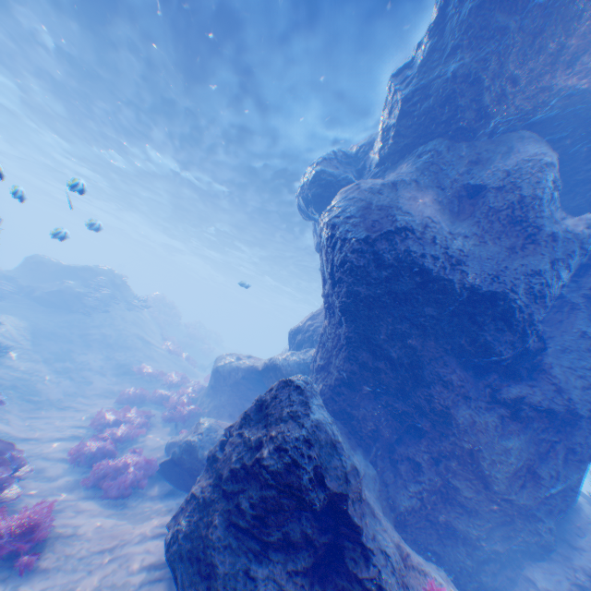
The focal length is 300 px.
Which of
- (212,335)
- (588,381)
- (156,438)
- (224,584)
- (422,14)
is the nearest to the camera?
(224,584)

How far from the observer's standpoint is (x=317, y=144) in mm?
13109

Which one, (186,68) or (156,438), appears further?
(186,68)

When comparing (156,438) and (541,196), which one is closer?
(541,196)

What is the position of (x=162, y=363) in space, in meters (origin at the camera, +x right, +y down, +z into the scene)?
(-8.85, 4.50, 19.61)

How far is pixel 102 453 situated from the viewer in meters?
9.21

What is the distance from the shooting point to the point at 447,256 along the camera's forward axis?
6070mm

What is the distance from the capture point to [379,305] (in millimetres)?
6586

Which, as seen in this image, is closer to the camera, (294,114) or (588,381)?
(588,381)

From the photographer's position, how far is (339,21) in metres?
8.17

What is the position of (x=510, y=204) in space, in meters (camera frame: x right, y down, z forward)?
(4.58, -1.94, 6.31)

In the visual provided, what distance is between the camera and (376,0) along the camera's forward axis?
741 centimetres

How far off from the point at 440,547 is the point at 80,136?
29758 millimetres

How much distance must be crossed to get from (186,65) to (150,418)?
47.9 feet

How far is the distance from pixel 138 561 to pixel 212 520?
2.14 meters

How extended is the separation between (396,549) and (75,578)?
5215mm

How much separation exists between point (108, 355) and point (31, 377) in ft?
15.1

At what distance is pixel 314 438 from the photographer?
4434 millimetres

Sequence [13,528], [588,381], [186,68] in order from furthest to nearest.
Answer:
[186,68], [588,381], [13,528]

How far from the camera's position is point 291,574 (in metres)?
4.17

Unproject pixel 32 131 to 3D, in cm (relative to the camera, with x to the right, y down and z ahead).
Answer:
(-2160, -1348, 2430)

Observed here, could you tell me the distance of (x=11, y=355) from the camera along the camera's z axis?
13.2 metres

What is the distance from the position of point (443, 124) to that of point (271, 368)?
883 centimetres
